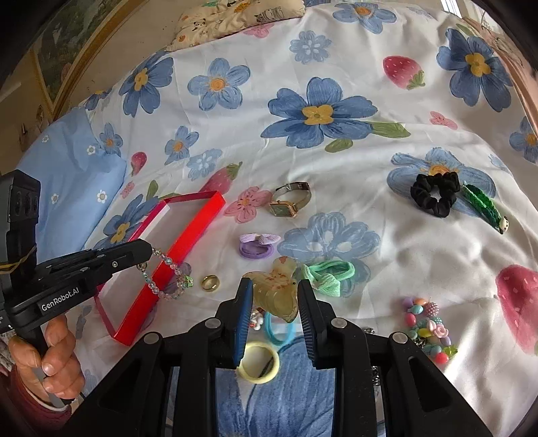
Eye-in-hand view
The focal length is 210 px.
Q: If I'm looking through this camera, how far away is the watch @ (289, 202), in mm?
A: 275
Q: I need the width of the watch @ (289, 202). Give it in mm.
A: 68
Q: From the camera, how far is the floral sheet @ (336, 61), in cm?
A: 38
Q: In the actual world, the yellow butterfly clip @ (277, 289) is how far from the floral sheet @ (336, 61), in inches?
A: 22
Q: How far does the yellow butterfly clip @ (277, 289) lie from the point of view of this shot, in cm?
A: 13
